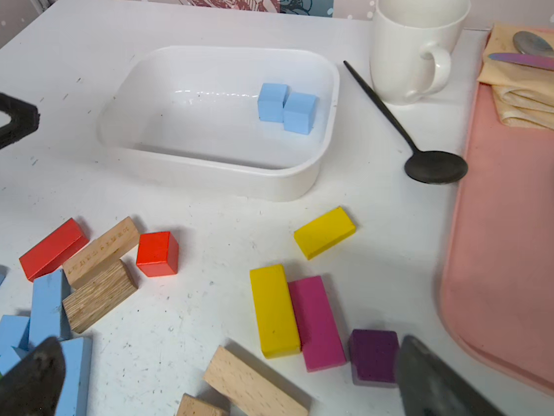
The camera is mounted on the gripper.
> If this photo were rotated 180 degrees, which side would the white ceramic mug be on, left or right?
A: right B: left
B: left
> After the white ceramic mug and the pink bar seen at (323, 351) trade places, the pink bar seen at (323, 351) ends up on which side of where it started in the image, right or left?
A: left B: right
B: right
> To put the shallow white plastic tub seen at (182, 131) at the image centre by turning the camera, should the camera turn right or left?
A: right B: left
B: left
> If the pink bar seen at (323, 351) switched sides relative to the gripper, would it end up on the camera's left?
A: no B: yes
B: yes
